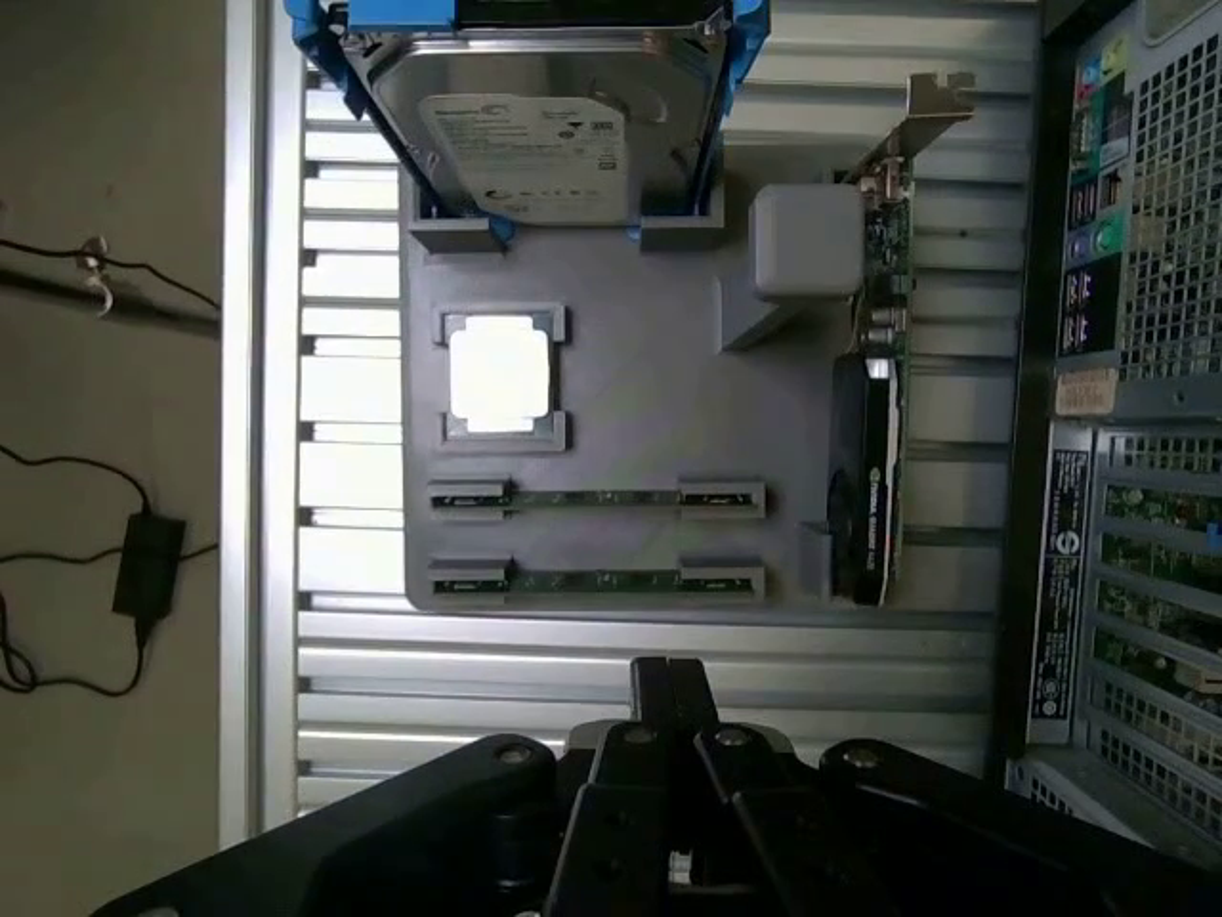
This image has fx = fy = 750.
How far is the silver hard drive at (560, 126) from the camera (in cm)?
23.2
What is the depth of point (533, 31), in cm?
18.5
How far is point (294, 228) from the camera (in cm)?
34.4
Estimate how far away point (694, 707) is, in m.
0.131
